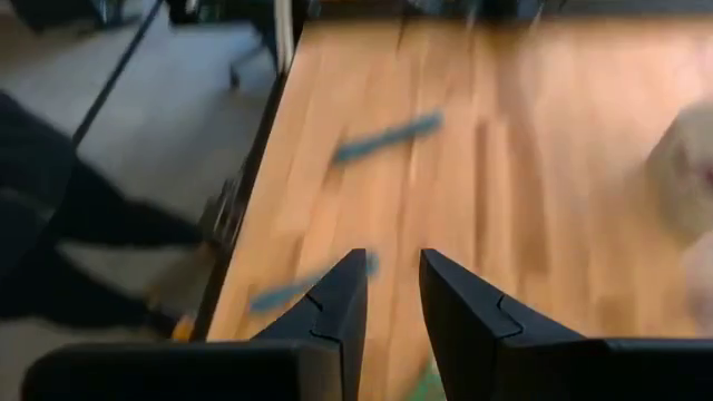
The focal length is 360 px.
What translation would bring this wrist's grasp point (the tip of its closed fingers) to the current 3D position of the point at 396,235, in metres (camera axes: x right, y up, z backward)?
(0.032, -0.026, -0.362)

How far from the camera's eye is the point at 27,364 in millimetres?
1340

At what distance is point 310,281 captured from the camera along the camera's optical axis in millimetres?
458

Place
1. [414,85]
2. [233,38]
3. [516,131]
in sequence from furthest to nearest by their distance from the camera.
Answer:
[233,38]
[414,85]
[516,131]

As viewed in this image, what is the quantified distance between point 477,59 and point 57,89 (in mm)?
2524

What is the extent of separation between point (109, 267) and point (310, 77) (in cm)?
139.4

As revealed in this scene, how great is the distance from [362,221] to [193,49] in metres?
2.078

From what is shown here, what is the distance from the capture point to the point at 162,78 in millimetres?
1998

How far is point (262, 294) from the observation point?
458 millimetres

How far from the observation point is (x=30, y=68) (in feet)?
7.291

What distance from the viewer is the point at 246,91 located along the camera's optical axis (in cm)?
183.5

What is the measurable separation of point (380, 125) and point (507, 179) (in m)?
0.204

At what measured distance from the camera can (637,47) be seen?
561mm

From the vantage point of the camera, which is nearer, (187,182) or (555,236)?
(555,236)

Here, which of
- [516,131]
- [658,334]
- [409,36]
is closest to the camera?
[658,334]

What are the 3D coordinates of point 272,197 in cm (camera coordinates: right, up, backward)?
(-13.2, 0.5, -52.4)

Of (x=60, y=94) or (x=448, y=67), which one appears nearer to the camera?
(x=448, y=67)

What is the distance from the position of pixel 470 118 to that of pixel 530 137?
0.293 ft

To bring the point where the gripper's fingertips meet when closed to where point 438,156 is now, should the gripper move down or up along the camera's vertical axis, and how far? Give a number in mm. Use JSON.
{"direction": "up", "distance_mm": 83}

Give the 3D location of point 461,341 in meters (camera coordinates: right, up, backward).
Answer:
(0.020, -0.028, -0.073)

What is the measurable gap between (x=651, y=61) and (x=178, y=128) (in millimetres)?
1858

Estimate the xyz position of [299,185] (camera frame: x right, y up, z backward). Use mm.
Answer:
(-94, 23, -528)

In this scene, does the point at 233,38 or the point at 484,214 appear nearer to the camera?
the point at 484,214

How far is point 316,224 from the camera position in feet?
1.623

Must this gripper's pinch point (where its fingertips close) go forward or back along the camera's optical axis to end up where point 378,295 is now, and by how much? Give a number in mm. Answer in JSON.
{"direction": "forward", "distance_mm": 330}

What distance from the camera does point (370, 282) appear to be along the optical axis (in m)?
0.447

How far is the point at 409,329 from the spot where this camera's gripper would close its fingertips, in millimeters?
336
